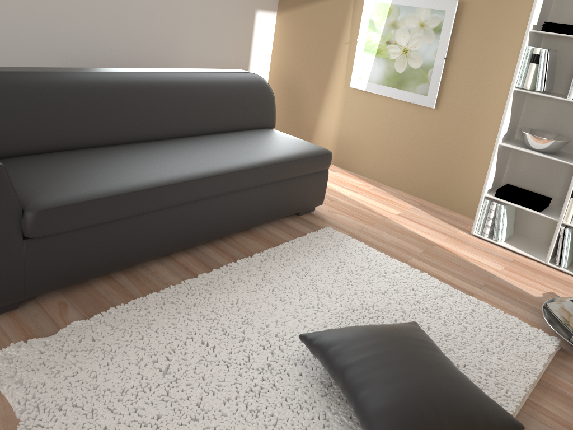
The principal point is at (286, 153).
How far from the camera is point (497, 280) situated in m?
2.87

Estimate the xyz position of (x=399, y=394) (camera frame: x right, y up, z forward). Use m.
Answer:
(0.36, -0.77, 1.58)

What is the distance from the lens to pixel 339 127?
4507 mm

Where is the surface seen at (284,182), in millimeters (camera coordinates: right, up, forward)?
(-12, -175, 3057)

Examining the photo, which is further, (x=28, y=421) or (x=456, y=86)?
(x=456, y=86)

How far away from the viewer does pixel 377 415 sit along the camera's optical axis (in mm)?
1519

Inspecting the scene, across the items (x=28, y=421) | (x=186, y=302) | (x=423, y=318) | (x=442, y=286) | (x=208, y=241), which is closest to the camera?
(x=28, y=421)

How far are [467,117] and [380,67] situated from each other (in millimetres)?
838

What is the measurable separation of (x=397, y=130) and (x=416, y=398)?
2.77 m

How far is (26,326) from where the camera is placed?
76.3 inches

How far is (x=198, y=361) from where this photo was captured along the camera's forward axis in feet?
6.09

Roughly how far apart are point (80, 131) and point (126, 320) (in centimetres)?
106

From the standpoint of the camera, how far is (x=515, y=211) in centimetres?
345

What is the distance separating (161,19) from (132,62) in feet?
1.39

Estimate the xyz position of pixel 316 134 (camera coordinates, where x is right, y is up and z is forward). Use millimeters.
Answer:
(290, 190, 4690)

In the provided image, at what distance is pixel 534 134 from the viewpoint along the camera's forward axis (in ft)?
11.0

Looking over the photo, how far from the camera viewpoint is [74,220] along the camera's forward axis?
6.65ft

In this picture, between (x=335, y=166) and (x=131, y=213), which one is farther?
(x=335, y=166)

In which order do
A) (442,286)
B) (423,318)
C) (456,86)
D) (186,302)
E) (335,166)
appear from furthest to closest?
1. (335,166)
2. (456,86)
3. (442,286)
4. (423,318)
5. (186,302)

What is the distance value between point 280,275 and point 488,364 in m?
1.02

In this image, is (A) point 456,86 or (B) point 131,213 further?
(A) point 456,86

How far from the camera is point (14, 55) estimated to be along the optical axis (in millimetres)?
3207

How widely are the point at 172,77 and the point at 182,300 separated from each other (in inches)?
58.2
